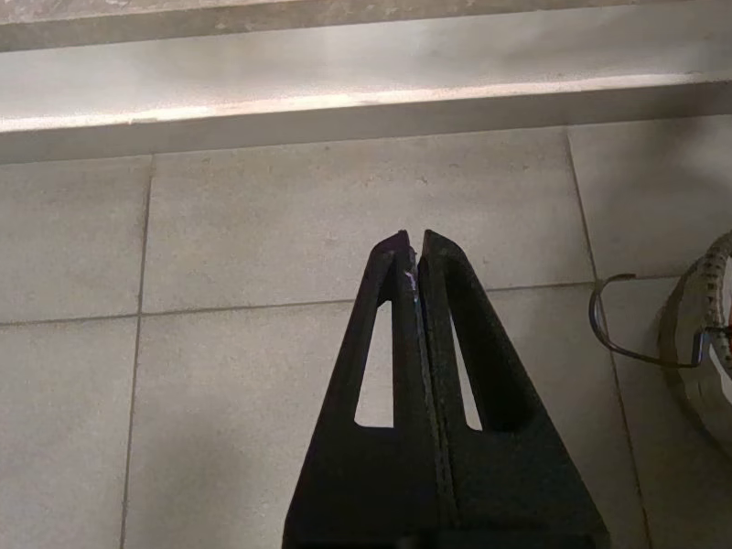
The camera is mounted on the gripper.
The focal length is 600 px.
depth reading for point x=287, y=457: 28 in.
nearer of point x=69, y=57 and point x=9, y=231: Point x=69, y=57.
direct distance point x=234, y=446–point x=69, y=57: 19 in.
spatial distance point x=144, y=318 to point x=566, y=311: 21 in.
